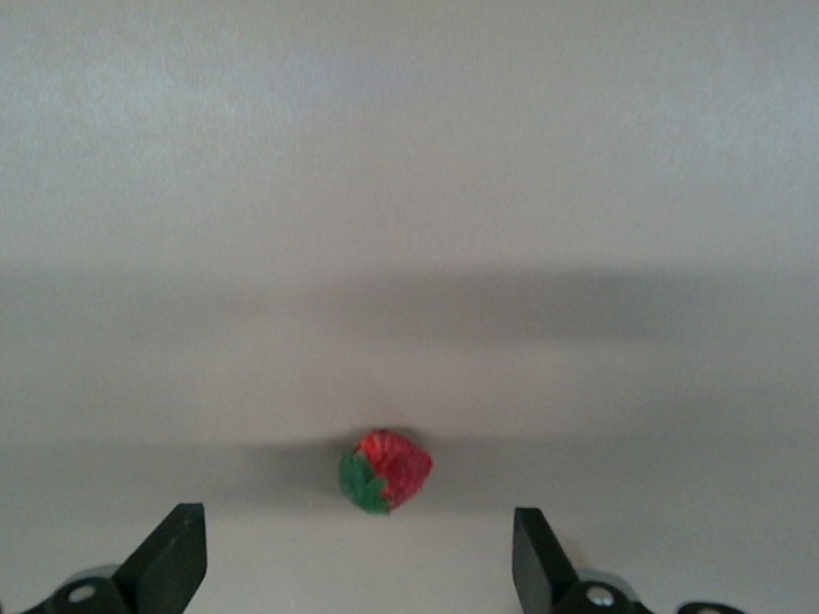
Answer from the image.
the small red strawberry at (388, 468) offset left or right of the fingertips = 0.7 centimetres to the right
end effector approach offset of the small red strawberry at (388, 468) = 4.0 centimetres
